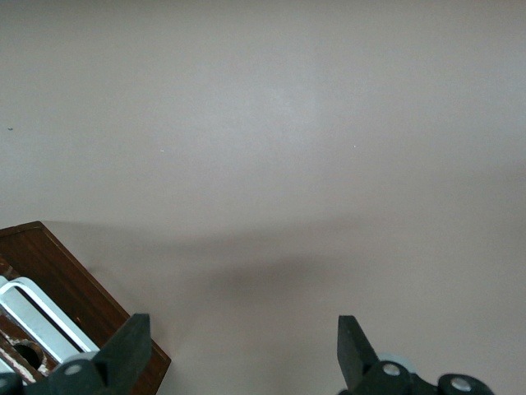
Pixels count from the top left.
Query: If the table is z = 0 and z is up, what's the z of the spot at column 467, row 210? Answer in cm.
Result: The spot at column 467, row 210 is 0.0 centimetres above the table.
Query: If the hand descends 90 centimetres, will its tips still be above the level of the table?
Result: no
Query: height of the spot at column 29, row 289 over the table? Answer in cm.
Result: Measured up from the table, the spot at column 29, row 289 is at 15.4 centimetres.
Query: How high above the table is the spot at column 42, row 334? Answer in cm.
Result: Measured up from the table, the spot at column 42, row 334 is at 17.8 centimetres.
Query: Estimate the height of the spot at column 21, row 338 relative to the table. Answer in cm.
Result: The spot at column 21, row 338 is 19.1 centimetres above the table.
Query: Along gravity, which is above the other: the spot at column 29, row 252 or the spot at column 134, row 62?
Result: The one that's higher is the spot at column 29, row 252.
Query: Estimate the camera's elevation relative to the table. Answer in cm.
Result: The camera is 55.5 centimetres above the table.
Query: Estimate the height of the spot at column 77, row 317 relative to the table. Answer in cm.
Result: Relative to the table, the height of the spot at column 77, row 317 is 10.1 centimetres.
